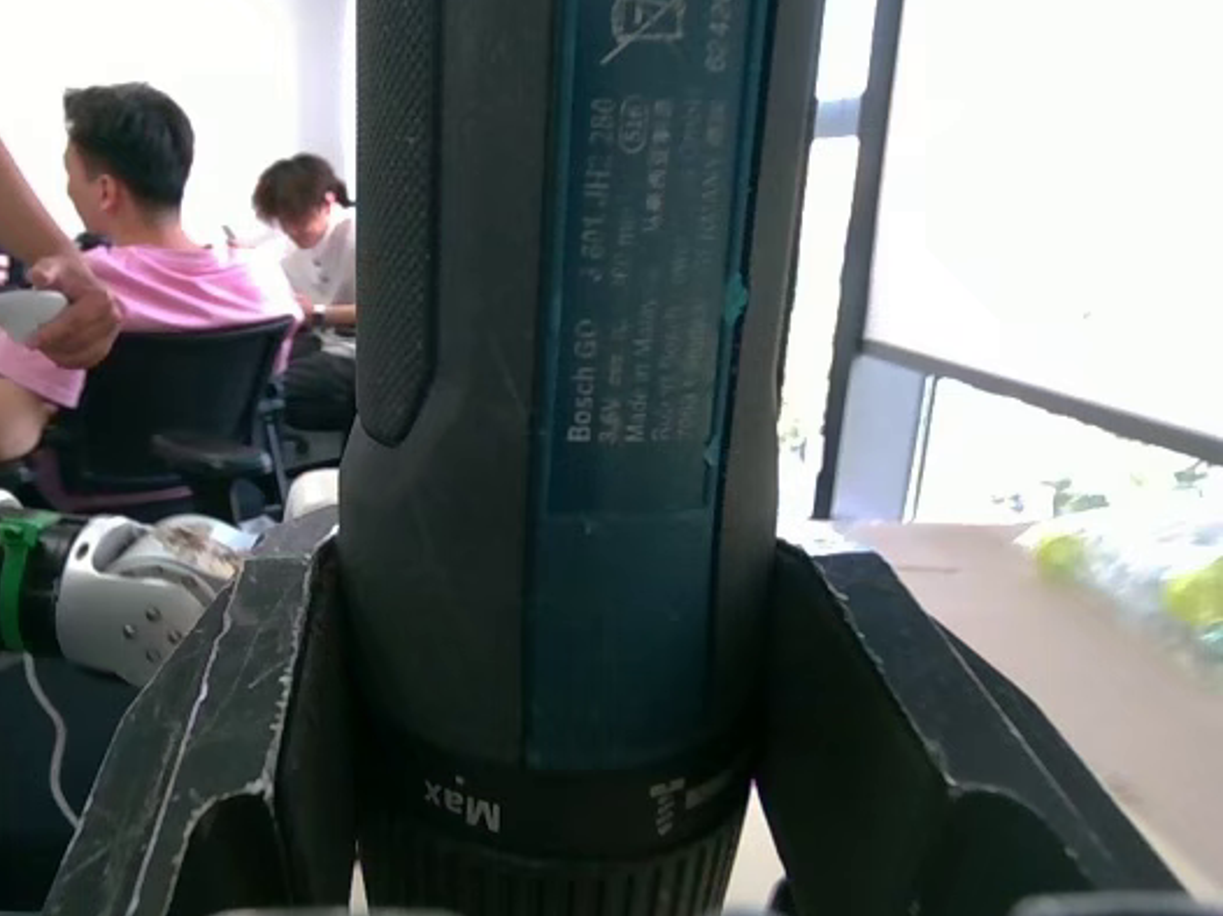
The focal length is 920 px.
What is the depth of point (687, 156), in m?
0.061
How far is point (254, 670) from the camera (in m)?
0.065
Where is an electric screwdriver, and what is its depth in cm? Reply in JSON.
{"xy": [589, 98], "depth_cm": 6.0}
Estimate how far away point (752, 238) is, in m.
0.064
